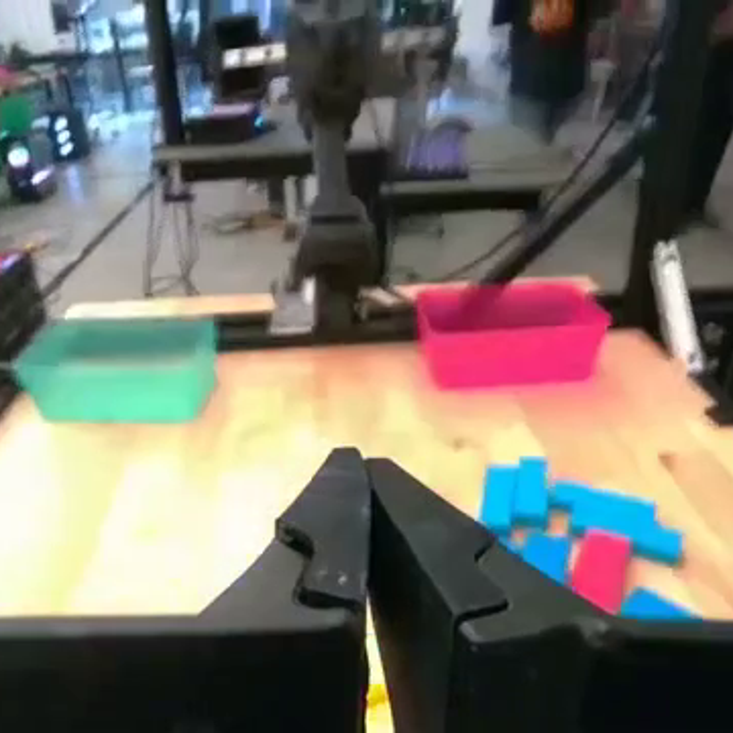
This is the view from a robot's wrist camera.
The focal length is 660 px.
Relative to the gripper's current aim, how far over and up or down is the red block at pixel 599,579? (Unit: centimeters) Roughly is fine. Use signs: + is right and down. [+18, +22]
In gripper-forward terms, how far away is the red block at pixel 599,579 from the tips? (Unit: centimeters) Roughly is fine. 26
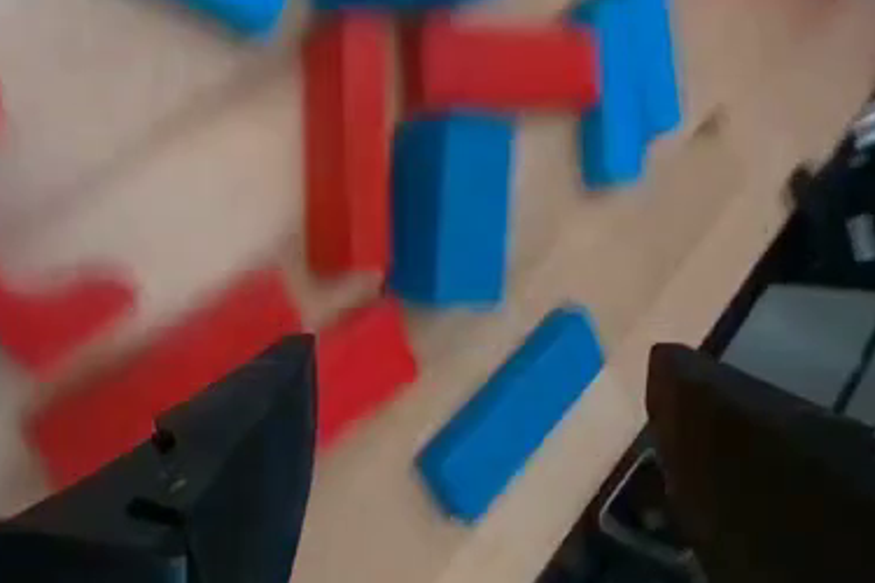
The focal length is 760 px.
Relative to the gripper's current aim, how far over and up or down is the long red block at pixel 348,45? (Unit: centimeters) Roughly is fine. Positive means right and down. [-3, -4]
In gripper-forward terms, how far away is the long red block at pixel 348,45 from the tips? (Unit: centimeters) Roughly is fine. 13
